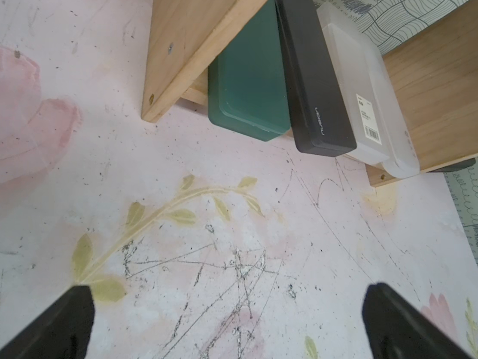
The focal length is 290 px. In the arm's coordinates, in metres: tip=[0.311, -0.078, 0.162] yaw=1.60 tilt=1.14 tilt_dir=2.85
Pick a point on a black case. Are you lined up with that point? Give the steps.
Black case: at (321, 127)
Where the gripper would land if lowered straight down: (109, 319)
Offset right in the picture ≈ 0.139 m
Offset up in the picture ≈ 0.145 m
Picture right, in the arm's axes = (cos(yaw), sin(yaw)) = (cos(1.60), sin(1.60)) = (-0.029, 1.000)
Picture up, in the arm's axes = (-sin(yaw), cos(yaw)) = (-1.000, -0.029)
Move = offset right * picture right + offset up * picture up = 0.139 * (-0.029, 1.000) + 0.145 * (-1.000, -0.029) = (-0.149, 0.135) m
Goal = tip + move = (0.311, -0.078) + (-0.149, 0.135) = (0.162, 0.057) m
Distance to move = sqrt((-0.149)^2 + 0.135^2) = 0.201 m
Lined up (within 0.02 m)? 0.201 >= 0.02, so no
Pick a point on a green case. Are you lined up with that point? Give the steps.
Green case: at (247, 80)
Where the gripper would land if lowered straight down: (109, 319)
Offset right in the picture ≈ 0.049 m
Offset up in the picture ≈ 0.153 m
Picture right, in the arm's axes = (cos(yaw), sin(yaw)) = (cos(1.60), sin(1.60)) = (-0.029, 1.000)
Picture up, in the arm's axes = (-sin(yaw), cos(yaw)) = (-1.000, -0.029)
Move = offset right * picture right + offset up * picture up = 0.049 * (-0.029, 1.000) + 0.153 * (-1.000, -0.029) = (-0.154, 0.045) m
Goal = tip + move = (0.311, -0.078) + (-0.154, 0.045) = (0.157, -0.033) m
Distance to move = sqrt((-0.154)^2 + 0.045^2) = 0.160 m
Lined up (within 0.02 m)? 0.160 >= 0.02, so no
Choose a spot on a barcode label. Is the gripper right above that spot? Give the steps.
Barcode label: at (367, 110)
Where the gripper would land if lowered straight down: (109, 319)
Offset right in the picture ≈ 0.234 m
Offset up in the picture ≈ 0.202 m
Picture right, in the arm's axes = (cos(yaw), sin(yaw)) = (cos(1.60), sin(1.60)) = (-0.029, 1.000)
Picture up, in the arm's axes = (-sin(yaw), cos(yaw)) = (-1.000, -0.029)
Move = offset right * picture right + offset up * picture up = 0.234 * (-0.029, 1.000) + 0.202 * (-1.000, -0.029) = (-0.209, 0.228) m
Goal = tip + move = (0.311, -0.078) + (-0.209, 0.228) = (0.102, 0.150) m
Distance to move = sqrt((-0.209)^2 + 0.228^2) = 0.309 m
Lined up (within 0.02 m)? 0.309 >= 0.02, so no
